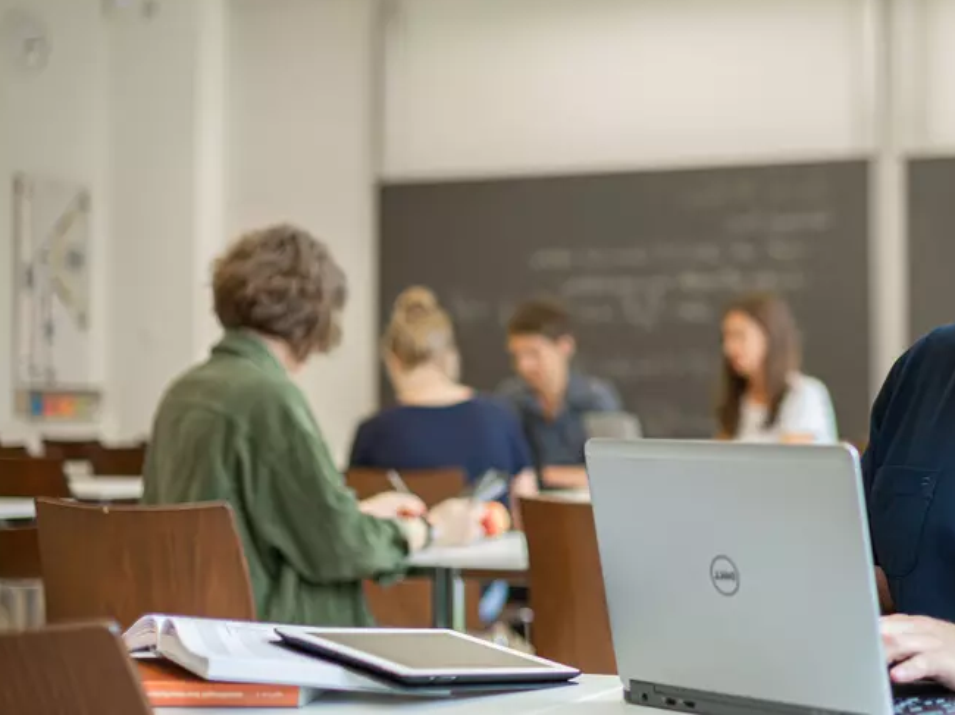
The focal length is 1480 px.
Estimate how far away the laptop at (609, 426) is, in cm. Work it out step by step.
Endpoints: (582, 425), (641, 425)
Actual size ≈ 19.7 cm
Size in the image = 641 - 582 = 59 px
Depth = focal length · actual size / size in the image = 1480 · 19.7 / 59 = 494.2 cm
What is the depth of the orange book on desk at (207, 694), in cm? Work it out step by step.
Endpoints: (143, 689), (313, 693)
Actual size ≈ 16.2 cm
Size in the image = √((313 - 143)² + (693 - 689)²) = 170 px
Depth = focal length · actual size / size in the image = 1480 · 16.2 / 170 = 141.0 cm
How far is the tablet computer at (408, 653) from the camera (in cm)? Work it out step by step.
Endpoints: (274, 630), (579, 674)
Actual size ≈ 31.7 cm
Size in the image = √((579 - 274)² + (674 - 630)²) = 308 px
Depth = focal length · actual size / size in the image = 1480 · 31.7 / 308 = 152.3 cm
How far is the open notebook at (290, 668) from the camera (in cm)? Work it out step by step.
Endpoints: (123, 636), (452, 693)
Actual size ≈ 32.6 cm
Size in the image = √((452 - 123)² + (693 - 636)²) = 334 px
Depth = focal length · actual size / size in the image = 1480 · 32.6 / 334 = 144.5 cm
